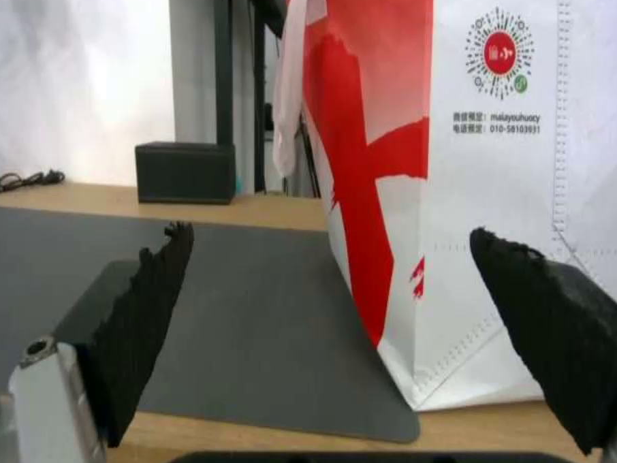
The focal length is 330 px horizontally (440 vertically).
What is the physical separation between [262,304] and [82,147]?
77.7 cm

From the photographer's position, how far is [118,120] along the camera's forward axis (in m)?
0.853

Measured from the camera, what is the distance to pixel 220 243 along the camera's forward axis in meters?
0.529

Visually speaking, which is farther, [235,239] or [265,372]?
[235,239]

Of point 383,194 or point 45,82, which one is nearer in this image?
point 383,194

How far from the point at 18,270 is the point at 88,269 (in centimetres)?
9.2

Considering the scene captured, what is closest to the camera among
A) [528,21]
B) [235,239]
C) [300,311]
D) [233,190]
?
[528,21]

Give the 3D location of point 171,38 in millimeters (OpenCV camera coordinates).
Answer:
(-338, -359, 815)

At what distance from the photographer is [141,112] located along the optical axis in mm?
846

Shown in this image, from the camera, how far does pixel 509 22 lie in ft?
0.690

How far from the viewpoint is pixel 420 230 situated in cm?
22.0

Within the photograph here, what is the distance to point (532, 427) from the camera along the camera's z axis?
0.233m

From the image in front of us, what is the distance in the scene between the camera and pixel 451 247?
225 mm

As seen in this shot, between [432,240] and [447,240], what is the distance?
11 mm

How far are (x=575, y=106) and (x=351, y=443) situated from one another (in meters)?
0.221

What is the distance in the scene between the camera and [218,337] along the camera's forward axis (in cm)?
31.9

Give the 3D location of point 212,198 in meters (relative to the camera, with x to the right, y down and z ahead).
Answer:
(-0.215, -0.056, 0.740)
